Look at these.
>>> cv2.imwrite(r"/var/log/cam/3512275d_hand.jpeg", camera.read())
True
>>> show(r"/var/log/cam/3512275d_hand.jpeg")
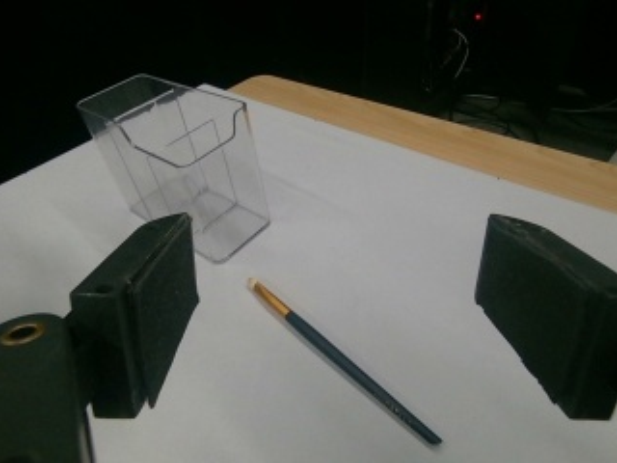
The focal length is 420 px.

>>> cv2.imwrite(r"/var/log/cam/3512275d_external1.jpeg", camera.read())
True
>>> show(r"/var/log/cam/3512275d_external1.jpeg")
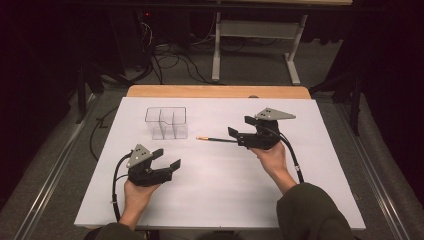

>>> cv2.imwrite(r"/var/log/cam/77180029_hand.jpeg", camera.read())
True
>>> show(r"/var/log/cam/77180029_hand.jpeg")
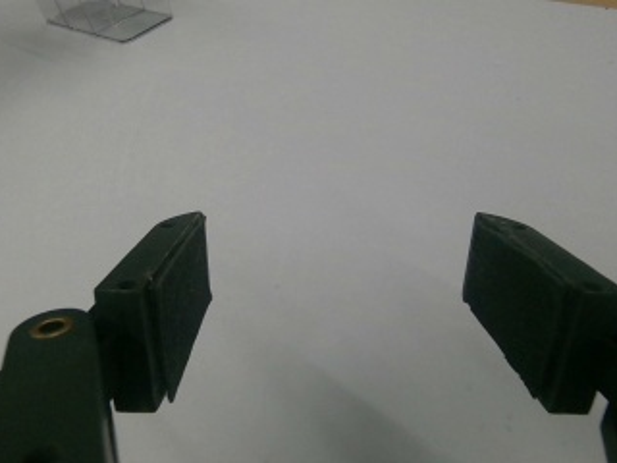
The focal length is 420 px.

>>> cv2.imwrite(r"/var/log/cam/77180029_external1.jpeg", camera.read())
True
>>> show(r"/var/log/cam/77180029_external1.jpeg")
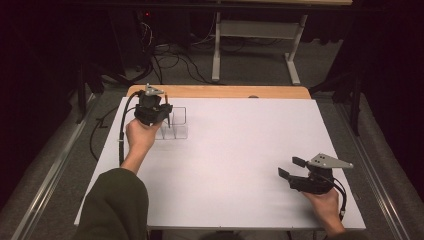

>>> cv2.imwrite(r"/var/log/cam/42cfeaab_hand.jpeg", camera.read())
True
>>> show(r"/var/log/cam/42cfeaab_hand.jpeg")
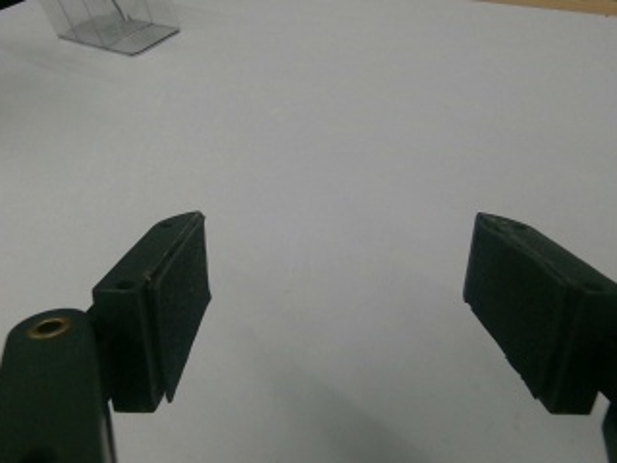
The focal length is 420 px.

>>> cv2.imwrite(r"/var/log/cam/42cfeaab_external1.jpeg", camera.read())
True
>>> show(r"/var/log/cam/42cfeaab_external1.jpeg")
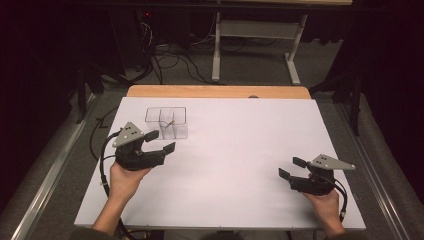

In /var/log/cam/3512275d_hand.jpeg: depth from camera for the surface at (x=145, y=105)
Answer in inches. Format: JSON {"answer_in": 13}
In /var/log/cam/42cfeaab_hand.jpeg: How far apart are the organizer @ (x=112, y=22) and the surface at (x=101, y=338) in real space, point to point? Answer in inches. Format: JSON {"answer_in": 14}
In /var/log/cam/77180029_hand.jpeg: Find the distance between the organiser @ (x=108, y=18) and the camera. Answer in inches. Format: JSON {"answer_in": 13}
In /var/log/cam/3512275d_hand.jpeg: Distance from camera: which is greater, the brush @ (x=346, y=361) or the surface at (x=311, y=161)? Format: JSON {"answer": "surface at (x=311, y=161)"}
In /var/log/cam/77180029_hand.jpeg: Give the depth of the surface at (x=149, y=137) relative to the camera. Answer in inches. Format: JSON {"answer_in": 10}
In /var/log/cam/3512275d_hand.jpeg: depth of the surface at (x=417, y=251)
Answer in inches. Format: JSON {"answer_in": 12}
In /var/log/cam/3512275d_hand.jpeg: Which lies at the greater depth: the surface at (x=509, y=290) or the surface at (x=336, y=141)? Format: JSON {"answer": "surface at (x=336, y=141)"}
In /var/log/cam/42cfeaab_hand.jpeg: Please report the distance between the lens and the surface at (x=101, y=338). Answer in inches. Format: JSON {"answer_in": 3}
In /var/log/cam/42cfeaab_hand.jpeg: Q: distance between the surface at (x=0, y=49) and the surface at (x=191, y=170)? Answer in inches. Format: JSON {"answer_in": 13}
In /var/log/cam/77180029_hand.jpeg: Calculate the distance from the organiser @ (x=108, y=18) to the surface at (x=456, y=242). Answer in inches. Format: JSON {"answer_in": 13}
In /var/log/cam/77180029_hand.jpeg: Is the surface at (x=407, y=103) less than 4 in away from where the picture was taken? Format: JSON {"answer": false}
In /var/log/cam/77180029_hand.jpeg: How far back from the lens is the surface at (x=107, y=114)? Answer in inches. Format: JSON {"answer_in": 11}
